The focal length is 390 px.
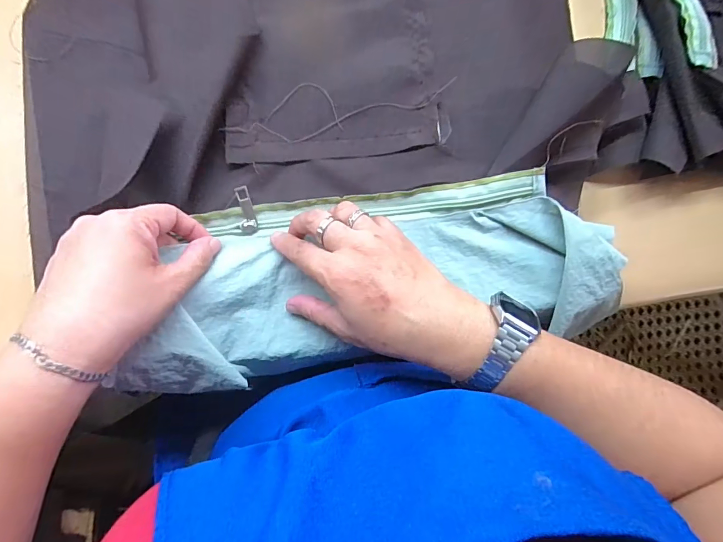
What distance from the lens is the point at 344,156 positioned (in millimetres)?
321

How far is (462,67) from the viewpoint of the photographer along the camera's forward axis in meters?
0.332

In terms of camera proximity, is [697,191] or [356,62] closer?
[356,62]

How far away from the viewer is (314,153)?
31.8cm

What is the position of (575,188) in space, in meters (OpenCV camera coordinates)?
(0.184, -0.071, 0.337)

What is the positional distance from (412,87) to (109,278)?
10.43 inches

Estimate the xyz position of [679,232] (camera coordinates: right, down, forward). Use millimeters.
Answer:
(311, -38, 384)

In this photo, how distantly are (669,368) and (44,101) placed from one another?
103.3cm

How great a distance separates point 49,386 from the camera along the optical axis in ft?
0.643

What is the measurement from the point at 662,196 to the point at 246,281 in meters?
0.387

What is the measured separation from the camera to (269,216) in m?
0.313

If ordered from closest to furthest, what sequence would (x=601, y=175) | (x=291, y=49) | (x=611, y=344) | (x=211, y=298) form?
(x=211, y=298)
(x=291, y=49)
(x=601, y=175)
(x=611, y=344)

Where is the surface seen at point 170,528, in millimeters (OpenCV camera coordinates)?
(-86, 116, 173)

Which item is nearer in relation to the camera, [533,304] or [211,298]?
[211,298]

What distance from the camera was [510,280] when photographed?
326 millimetres

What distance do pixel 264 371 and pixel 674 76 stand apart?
17.04 inches

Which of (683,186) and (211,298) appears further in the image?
(683,186)

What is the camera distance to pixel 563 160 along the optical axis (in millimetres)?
317

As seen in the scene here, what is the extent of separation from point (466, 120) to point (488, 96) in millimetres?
29

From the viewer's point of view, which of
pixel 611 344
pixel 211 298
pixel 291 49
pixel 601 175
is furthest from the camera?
pixel 611 344

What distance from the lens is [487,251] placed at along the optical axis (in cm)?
32.3

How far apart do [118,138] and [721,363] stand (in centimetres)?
103.8

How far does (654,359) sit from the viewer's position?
2.552ft
